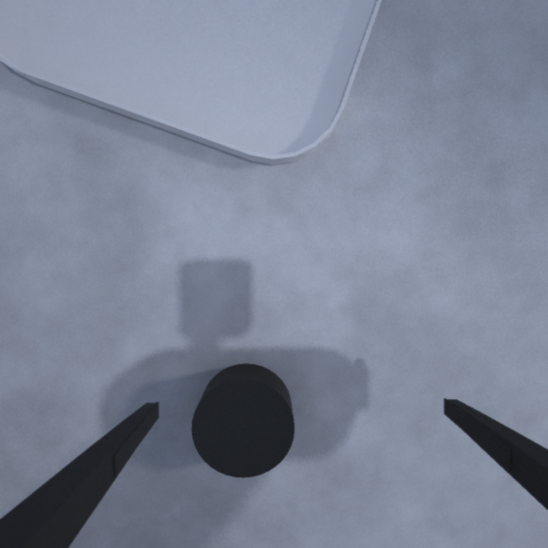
Relative to the gripper's current aim, how far over and up or down is the cylinder? A rough figure will do. Write numbers in words. -> left twenty-five millimetres, down thirty-seven millimetres
Compared with the jaws, is the spot at (x=80, y=1) on the left or the right? -> left
Compute the up-down displacement of the spot at (x=80, y=1) from the gripper's pointing axis in the gripper frame. A rough figure will do. Write numbers in words. -> up one hundred ninety-one millimetres
The spot at (x=333, y=162) - up or down from the gripper axis in the wrist image? -> up
Check the distance from my fingertips to the spot at (x=81, y=397). A rough figure will do. Write numbers in words. -> one hundred fifty-five millimetres
